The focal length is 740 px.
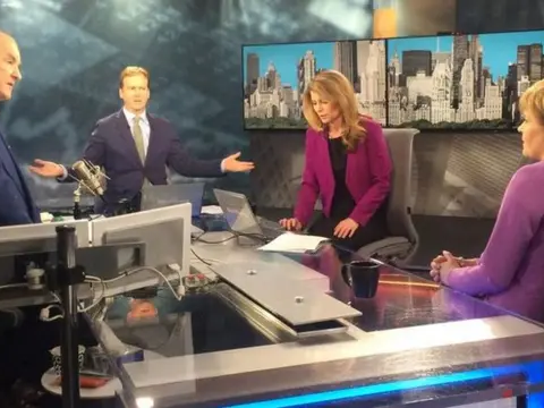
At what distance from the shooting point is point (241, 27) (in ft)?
23.6

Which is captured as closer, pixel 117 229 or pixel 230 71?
pixel 117 229

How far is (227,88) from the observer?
729 centimetres

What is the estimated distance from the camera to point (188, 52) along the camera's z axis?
278 inches

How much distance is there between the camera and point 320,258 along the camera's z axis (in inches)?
103

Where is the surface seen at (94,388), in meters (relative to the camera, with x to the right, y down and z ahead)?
(-0.40, 0.42, 1.67)

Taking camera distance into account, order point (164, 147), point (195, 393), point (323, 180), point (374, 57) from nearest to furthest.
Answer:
point (195, 393) < point (323, 180) < point (164, 147) < point (374, 57)

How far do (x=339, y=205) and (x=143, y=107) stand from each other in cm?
141

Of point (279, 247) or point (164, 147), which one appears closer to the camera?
point (279, 247)

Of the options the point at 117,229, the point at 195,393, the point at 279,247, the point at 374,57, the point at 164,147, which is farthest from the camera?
the point at 374,57

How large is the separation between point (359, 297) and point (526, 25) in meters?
5.60

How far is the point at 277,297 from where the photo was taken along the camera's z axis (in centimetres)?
193

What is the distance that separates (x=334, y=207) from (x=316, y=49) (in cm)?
316

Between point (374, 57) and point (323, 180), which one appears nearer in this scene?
point (323, 180)

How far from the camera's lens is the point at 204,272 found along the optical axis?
7.76 feet

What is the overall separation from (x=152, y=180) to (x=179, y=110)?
2925mm

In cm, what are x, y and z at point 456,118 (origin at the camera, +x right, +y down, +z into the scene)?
(153, -71, 622)

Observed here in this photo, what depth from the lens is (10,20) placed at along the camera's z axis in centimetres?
636

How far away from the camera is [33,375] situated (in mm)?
2264

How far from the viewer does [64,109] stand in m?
6.69

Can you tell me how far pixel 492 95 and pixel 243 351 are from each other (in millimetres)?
4951

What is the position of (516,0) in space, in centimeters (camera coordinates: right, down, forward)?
(226, -188, 694)

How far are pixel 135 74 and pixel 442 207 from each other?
3.48m
